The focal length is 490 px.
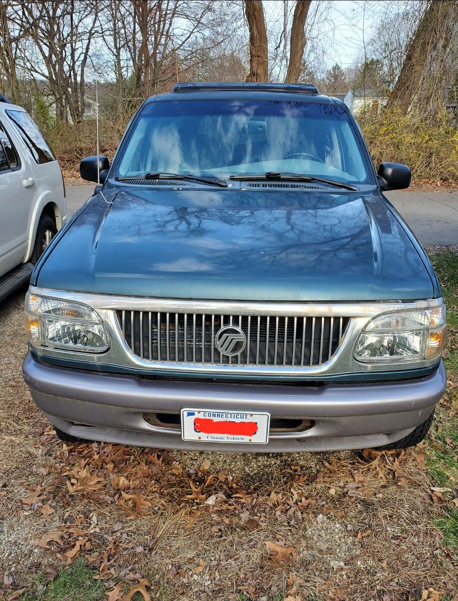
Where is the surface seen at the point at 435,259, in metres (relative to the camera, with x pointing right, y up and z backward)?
(2.71, 0.54, -6.46)

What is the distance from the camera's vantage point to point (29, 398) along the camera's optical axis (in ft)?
11.1

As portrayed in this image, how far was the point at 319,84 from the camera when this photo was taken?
59.3 feet

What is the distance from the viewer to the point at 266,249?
2.18 m

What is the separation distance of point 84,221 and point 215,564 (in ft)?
5.78

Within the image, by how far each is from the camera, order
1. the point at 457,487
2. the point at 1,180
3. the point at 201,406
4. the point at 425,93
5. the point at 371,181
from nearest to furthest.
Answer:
the point at 201,406, the point at 457,487, the point at 371,181, the point at 1,180, the point at 425,93

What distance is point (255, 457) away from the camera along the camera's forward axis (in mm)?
2799

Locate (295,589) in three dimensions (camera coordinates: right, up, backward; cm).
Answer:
(27, -119, -202)

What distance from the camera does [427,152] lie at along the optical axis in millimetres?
12891

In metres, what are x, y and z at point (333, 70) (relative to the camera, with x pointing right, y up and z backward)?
(3.69, 8.10, -17.36)

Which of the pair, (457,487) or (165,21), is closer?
(457,487)

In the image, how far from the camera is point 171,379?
2.11 m

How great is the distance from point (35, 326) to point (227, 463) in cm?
130

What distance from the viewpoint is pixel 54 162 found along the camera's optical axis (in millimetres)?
5625

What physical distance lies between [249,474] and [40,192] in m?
3.66

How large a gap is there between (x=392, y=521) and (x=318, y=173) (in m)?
2.07

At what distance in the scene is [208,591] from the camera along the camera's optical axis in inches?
79.5

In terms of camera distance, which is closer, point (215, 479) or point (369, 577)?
point (369, 577)

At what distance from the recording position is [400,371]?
2102 mm

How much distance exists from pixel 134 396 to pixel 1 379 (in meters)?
2.05

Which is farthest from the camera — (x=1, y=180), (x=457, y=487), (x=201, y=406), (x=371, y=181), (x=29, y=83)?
(x=29, y=83)

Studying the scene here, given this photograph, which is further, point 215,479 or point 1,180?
point 1,180

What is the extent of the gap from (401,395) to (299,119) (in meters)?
2.17
